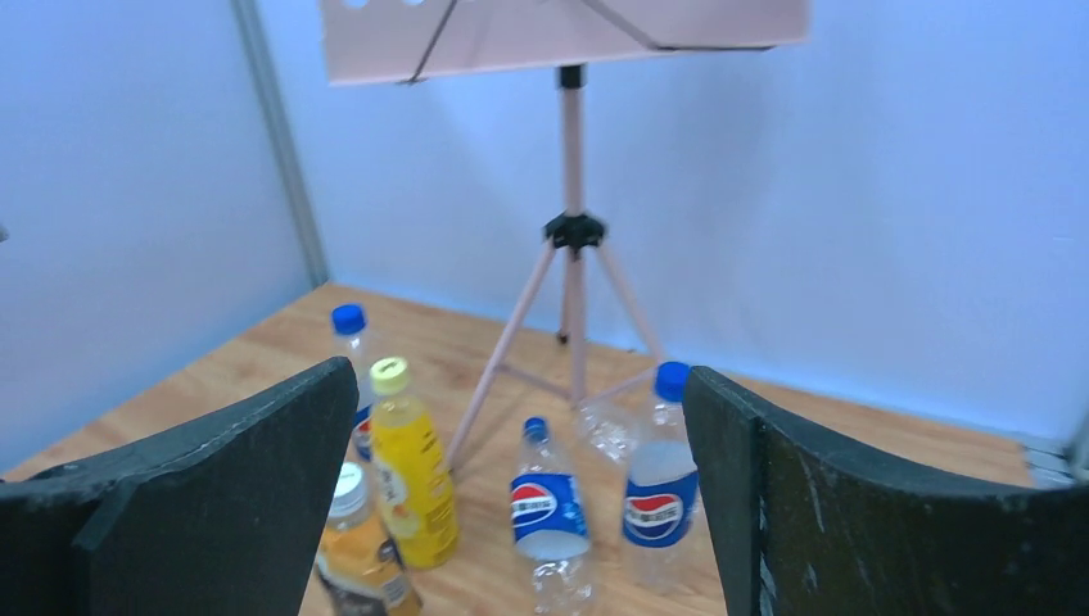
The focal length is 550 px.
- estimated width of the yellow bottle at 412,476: 59 mm
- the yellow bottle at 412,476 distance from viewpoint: 477 mm
